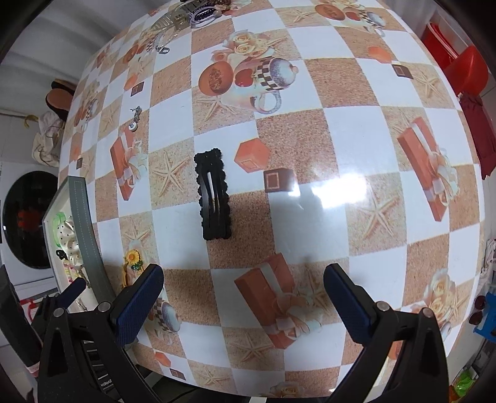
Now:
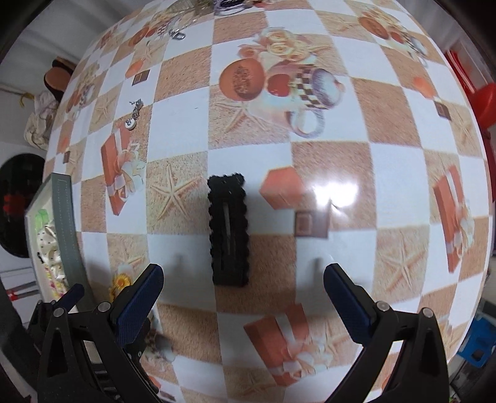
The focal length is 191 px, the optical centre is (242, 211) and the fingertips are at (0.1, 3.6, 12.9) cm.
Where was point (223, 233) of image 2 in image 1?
[209, 196]
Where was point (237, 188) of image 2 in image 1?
[216, 160]
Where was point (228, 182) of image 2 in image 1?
[209, 156]
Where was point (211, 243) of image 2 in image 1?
[200, 206]
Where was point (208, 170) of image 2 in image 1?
[194, 151]
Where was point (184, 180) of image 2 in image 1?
[178, 161]
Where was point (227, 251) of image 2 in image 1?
[213, 210]
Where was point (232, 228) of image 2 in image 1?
[216, 191]
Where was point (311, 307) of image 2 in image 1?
[291, 256]
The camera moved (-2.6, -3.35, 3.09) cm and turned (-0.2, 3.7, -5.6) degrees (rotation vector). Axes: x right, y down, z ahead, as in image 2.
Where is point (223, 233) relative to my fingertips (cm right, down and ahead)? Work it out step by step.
Match in image 1: (209, 196)
Lens distortion: small
With the camera's turn undone = (209, 196) rotated by (0.2, -3.7, 5.6) degrees = (198, 191)
Disparity in y = 191 − 233 = -42 px
Pixels from centre = 191 − 211 = -20 px
Depth = (focal length × move down − pixels from centre × move ahead) / disparity = (191 × (-3.35) − (-20) × 3.09) / (-42) = (-639.85 − (-61.8)) / (-42) = -578.05 / (-42) = 13.8 cm
Right of the camera = (x − centre x) × depth / focal length = (223 − 242) × 13.8 / 191 = -1.4 cm
Down from the camera = (y − centre y) × depth / focal length = (233 − 211) × 13.8 / 191 = 1.6 cm
Offset = (right, down, depth) − fingertips = (-1.4, 1.6, 13.8) − (0.1, 3.6, 12.9) = (-1.5, -2.0, 0.9) cm
Between the fingers? maybe
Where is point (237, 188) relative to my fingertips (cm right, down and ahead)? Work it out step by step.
Match in image 1: (216, 160)
Lens distortion: too large to triangulate
Depth ≈ 13.2 cm
Right of the camera = (x − centre x) × depth / focal length = (237 − 242) × 13.2 / 191 = -0.3 cm
Down from the camera = (y − centre y) × depth / focal length = (188 − 211) × 13.2 / 191 = -1.6 cm
Offset = (right, down, depth) − fingertips = (-0.3, -1.6, 13.2) − (0.1, 3.6, 12.9) = (-0.4, -5.2, 0.3) cm
Between the fingers? no
